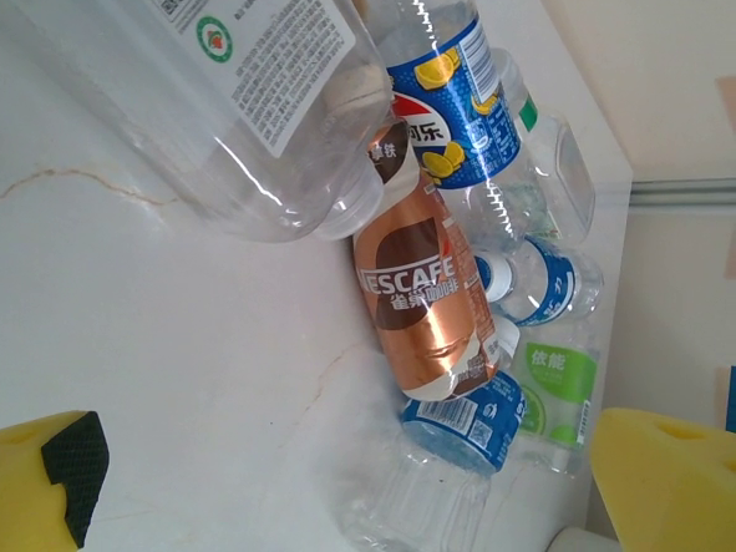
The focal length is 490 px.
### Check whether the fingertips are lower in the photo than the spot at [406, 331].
Yes

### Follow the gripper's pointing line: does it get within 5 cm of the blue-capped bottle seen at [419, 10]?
No

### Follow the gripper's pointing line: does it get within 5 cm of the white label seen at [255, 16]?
No

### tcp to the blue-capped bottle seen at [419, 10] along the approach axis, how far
Approx. 17.3 cm

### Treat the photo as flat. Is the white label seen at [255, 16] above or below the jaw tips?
Above

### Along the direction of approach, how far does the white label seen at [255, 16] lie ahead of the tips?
Approx. 9.3 cm

